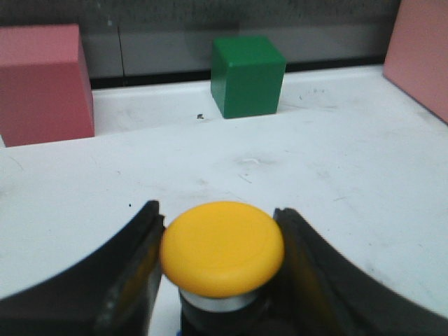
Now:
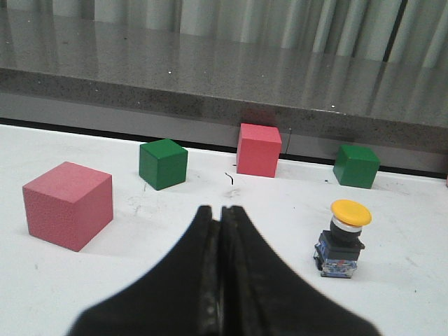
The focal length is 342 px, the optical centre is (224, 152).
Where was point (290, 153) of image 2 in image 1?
[131, 73]
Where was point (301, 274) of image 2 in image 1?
out of view
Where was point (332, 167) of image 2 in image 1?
[208, 85]
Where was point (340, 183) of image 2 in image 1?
[224, 116]
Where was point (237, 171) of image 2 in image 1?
[5, 143]
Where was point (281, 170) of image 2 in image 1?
[112, 114]
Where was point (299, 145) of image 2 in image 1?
[140, 54]
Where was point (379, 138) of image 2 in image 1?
[278, 15]
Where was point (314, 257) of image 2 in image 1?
out of view
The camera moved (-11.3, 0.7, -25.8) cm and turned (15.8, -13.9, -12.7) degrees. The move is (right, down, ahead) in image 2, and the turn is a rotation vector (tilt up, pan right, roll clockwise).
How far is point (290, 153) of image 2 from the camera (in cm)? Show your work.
In image 1: (131, 73)
Lens distortion: small
With the camera's turn undone = (131, 73) rotated by (-15.8, 13.9, 12.7) degrees = (226, 161)
Shift in x = 226 − 290 = -64 px
Pixels from centre = 226 − 224 = 2 px
Depth = (focal length × move right − pixels from centre × move ahead) ÷ shift = (342 × (-11.3) − 2 × (-25.8)) ÷ (-64) = (-3864.6 − (-51.6)) ÷ (-64) = -3813 ÷ (-64) = 59.6 cm
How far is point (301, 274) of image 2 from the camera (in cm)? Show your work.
In image 1: out of view, so can't triangulate
Depth by eye ≈ 35.3 cm
